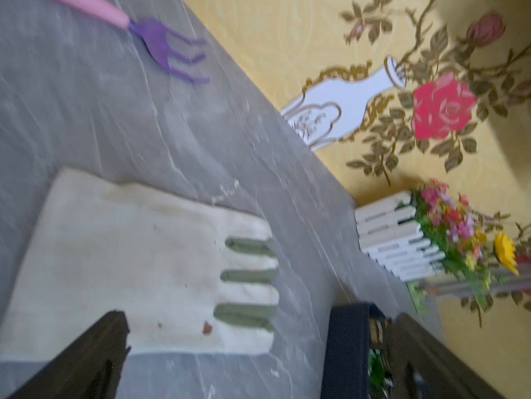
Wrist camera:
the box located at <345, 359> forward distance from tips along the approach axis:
0.150 meters.
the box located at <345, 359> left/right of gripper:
Right.
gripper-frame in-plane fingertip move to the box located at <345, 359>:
Right 0.122 meters / down 0.271 meters.
